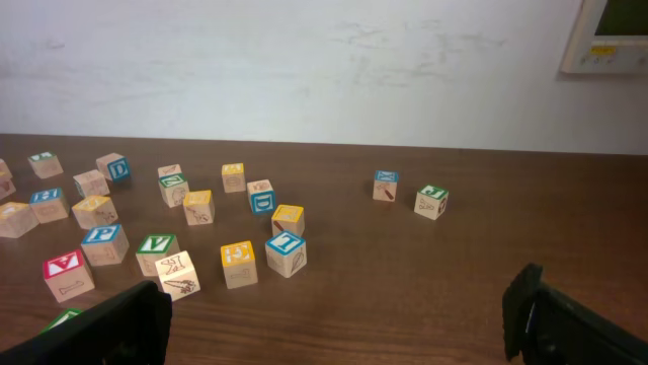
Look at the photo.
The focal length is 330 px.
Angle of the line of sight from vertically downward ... 61 deg
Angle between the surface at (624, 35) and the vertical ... 3 deg
